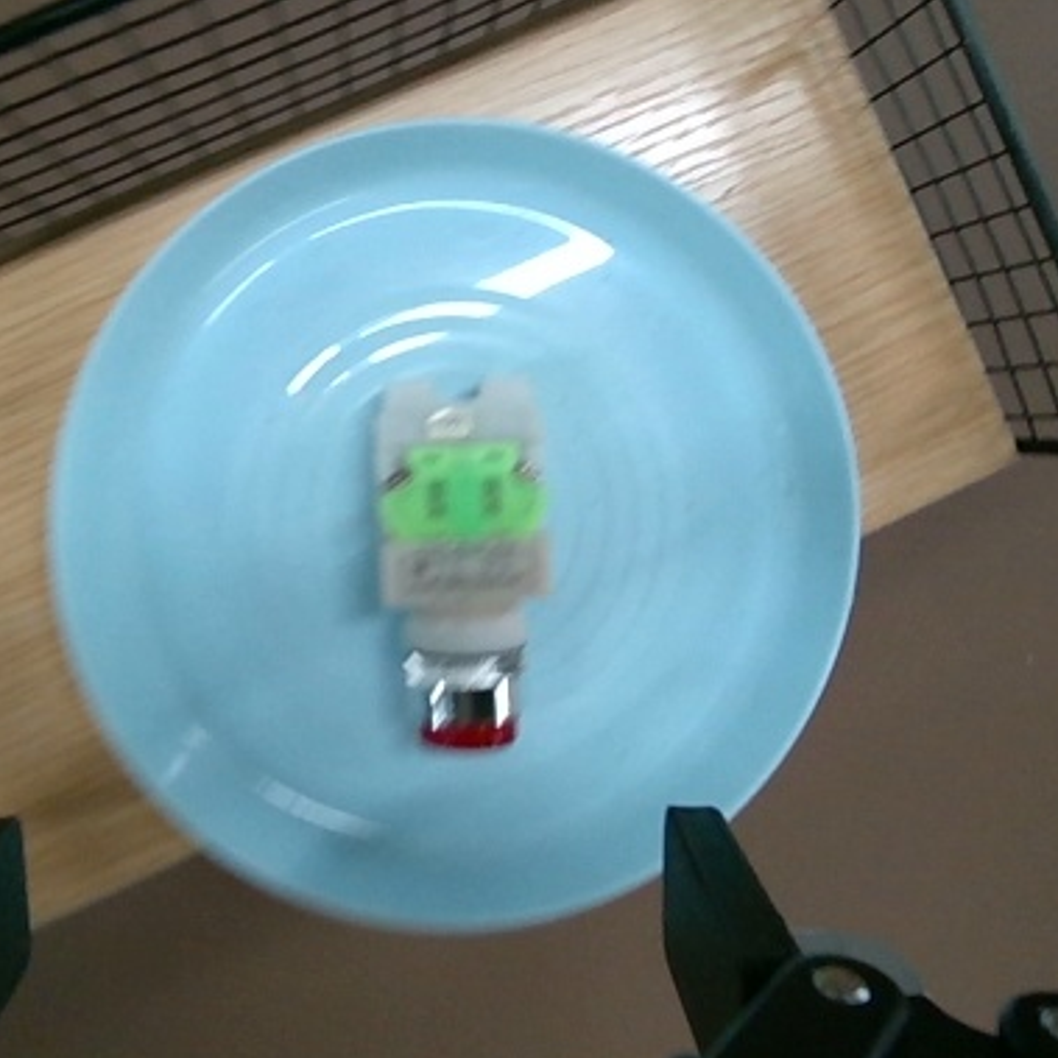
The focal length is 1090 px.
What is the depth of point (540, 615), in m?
0.27
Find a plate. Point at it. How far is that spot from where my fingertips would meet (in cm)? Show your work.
Where the fingertips would meet: pixel (353, 837), depth: about 16.4 cm
Plate: pixel (219, 556), depth: about 26.0 cm
Ahead = object depth - fingertip depth = 26.0 - 16.4 = 9.6 cm
Right of the fingertips: about -3.8 cm
Down from the fingertips: about -3.1 cm
Total distance = sqrt(ahead^2 + right^2 + down^2) = sqrt(9.6^2 + (-3.8)^2 + (-3.1)^2) = 10.8 cm
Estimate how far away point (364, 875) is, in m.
0.25
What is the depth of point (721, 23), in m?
0.27
